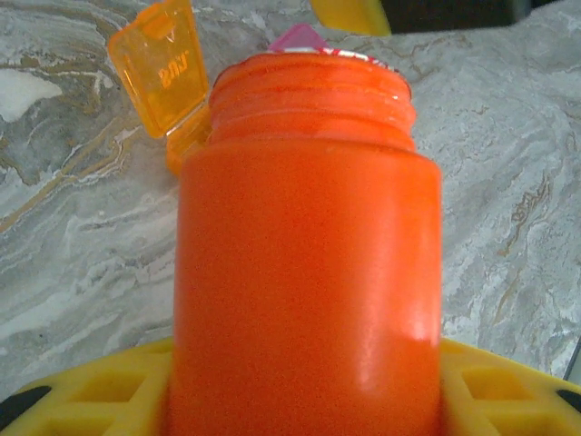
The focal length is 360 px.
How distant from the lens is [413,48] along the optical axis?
0.208 meters

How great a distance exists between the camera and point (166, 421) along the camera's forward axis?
0.062 meters

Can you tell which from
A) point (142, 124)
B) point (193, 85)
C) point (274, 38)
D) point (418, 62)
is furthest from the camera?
point (418, 62)

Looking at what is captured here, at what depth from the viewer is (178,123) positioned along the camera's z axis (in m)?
0.126

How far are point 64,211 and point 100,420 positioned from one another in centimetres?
9.6

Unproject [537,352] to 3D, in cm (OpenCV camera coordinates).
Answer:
(14.3, 7.9, 20.7)

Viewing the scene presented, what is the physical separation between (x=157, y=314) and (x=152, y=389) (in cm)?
7.7

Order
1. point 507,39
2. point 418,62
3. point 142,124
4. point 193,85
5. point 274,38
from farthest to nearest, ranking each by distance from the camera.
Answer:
point 507,39
point 418,62
point 274,38
point 142,124
point 193,85

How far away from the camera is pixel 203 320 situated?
0.190ft

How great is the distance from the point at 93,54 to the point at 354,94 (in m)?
0.127

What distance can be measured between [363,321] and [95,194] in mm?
117

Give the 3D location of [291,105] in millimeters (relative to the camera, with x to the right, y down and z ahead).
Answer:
(-1, -19, 60)

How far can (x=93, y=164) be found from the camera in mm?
133

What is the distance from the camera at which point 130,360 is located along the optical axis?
0.070m

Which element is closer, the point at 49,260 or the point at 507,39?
the point at 49,260

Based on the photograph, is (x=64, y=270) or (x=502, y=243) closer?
(x=64, y=270)

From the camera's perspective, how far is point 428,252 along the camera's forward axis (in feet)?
0.205

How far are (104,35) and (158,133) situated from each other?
58 millimetres

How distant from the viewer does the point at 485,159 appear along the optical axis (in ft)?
0.709

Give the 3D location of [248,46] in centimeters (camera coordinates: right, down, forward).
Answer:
(-2.2, -8.1, 16.6)

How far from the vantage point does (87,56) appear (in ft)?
0.453

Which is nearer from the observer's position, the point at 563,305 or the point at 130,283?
the point at 130,283
